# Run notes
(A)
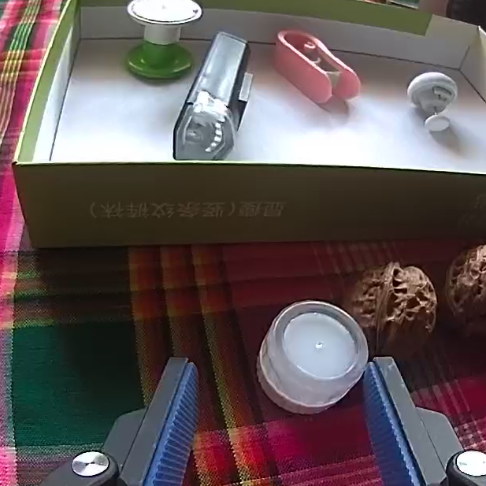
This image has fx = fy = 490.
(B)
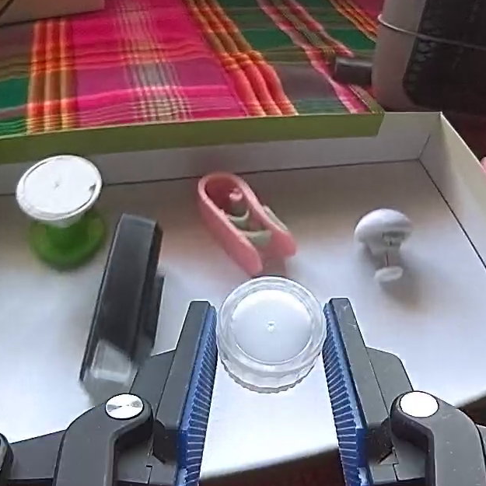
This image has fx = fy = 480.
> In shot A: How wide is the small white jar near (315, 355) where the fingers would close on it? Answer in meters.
0.031
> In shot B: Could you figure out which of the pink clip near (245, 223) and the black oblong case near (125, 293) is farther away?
pink clip
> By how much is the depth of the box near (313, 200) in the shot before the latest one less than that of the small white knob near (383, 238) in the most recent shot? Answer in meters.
0.052
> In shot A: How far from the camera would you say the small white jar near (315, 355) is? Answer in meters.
0.121
